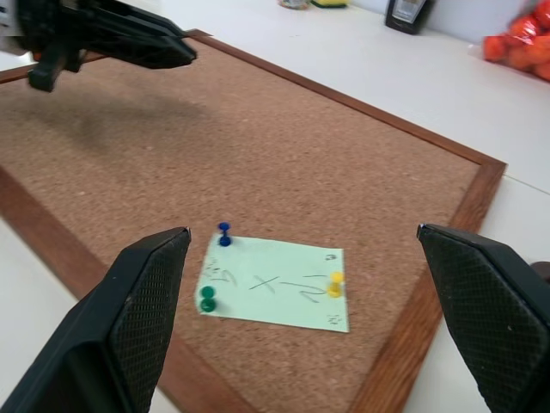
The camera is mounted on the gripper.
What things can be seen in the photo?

A wood-framed corkboard, a pale green note, blue, green and yellow pushpins, black gripper parts, a bag of red-orange items, and a black object on the white table

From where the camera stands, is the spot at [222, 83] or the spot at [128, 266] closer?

The spot at [128, 266].

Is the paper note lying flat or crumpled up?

The note is lying flat on the board.

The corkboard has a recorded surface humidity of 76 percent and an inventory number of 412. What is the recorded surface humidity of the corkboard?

76 percent

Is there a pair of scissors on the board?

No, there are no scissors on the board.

